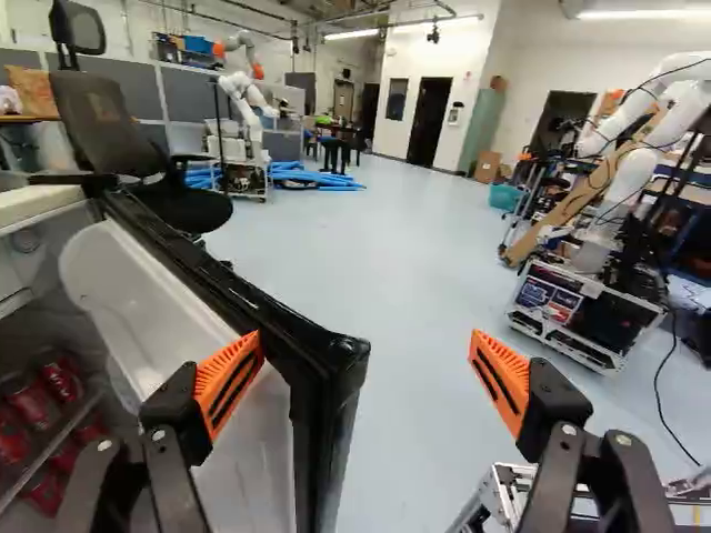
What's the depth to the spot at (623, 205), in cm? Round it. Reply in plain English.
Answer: Its depth is about 117 cm.
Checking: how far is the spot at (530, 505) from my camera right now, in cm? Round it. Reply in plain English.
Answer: About 8 cm from the camera.
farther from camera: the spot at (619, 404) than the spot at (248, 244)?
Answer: no
